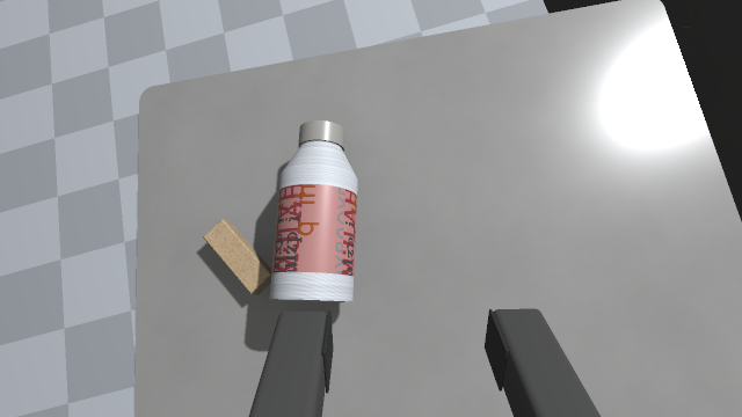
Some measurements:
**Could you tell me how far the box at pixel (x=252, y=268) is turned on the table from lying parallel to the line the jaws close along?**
47 degrees

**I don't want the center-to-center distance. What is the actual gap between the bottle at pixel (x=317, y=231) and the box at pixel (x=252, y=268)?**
8 mm

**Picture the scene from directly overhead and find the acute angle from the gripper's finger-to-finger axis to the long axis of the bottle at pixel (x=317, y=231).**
88 degrees

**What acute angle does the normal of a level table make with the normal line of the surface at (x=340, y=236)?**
50 degrees

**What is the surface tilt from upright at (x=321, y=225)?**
68 degrees

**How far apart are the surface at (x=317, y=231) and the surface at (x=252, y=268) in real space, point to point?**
63 mm

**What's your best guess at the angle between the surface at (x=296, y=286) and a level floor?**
7 degrees

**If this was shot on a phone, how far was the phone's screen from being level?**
15 degrees

